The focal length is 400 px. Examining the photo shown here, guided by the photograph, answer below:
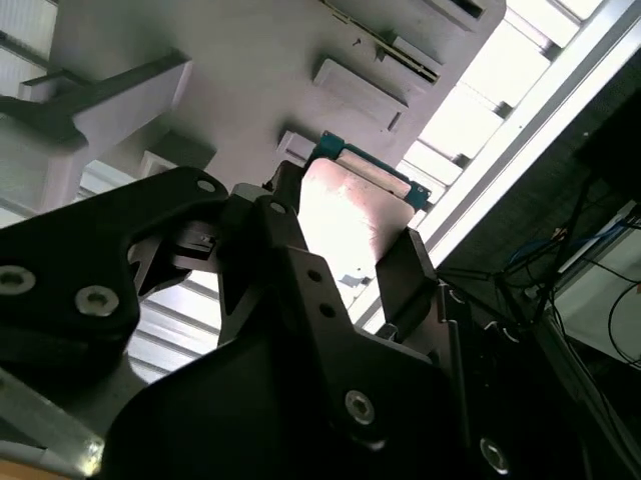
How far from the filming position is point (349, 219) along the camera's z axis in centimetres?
15.3

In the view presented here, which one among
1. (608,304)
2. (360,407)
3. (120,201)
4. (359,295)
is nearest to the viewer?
(360,407)

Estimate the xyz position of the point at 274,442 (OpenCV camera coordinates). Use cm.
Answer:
(-0.7, 3.2, 6.1)

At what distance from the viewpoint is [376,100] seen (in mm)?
230

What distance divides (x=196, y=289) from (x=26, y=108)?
9.09 inches

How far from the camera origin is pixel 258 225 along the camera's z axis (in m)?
0.11

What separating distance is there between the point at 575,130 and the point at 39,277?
1.30 meters

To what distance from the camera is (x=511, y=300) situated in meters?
1.12

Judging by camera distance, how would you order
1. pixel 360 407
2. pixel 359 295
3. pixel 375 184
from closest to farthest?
pixel 360 407, pixel 375 184, pixel 359 295

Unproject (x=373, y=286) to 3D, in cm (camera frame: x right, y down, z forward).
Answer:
(4.4, 4.1, 32.7)

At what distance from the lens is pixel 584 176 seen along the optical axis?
115.4cm

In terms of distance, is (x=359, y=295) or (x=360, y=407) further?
(x=359, y=295)

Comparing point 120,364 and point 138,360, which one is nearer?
point 120,364

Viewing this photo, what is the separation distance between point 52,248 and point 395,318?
0.337 ft

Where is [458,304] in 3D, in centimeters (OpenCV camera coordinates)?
(4.1, 2.0, 11.8)

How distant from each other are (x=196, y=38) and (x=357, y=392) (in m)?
0.23

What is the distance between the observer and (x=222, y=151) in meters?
0.26

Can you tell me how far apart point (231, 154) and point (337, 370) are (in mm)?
219

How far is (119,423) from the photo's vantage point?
0.06 meters

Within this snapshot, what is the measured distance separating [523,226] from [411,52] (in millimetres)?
1202

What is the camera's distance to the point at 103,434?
2.27 inches

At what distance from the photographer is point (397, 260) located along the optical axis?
15.2 cm

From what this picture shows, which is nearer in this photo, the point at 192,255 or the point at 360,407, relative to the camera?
the point at 360,407
